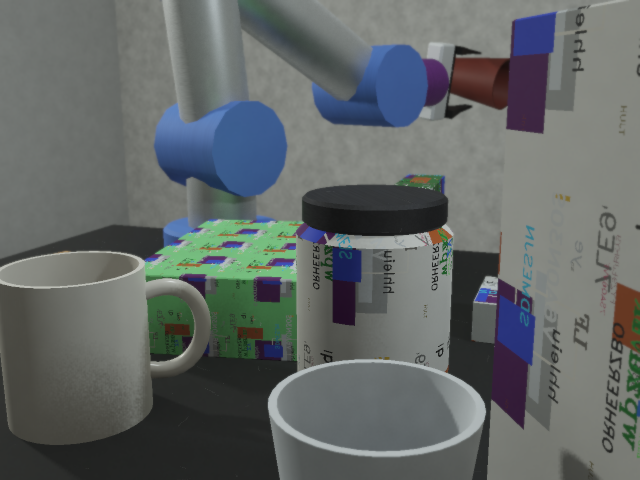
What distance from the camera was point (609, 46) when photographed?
202 millimetres

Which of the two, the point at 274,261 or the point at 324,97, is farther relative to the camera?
the point at 324,97

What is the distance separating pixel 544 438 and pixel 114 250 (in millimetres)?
652

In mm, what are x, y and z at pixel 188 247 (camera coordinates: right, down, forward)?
(-108, 6, 568)

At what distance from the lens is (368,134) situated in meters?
3.12

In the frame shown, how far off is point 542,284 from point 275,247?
0.34 meters

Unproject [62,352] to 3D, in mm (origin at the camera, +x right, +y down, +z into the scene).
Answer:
(-134, 59, 362)

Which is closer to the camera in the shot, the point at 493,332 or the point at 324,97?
the point at 493,332

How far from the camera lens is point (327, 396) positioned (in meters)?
0.27

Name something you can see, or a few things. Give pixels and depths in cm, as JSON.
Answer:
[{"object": "cup", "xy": [481, 80], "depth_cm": 104.9}, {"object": "jar", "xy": [374, 275], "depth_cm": 33.5}]

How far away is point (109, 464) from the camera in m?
0.35

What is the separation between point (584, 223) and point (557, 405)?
0.215 ft

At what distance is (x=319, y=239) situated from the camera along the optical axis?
0.34 m

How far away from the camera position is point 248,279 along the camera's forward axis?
0.48 m

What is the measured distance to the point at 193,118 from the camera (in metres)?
0.73

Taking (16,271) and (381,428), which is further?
(16,271)

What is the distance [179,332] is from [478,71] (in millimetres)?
732

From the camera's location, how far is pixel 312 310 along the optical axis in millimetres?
355
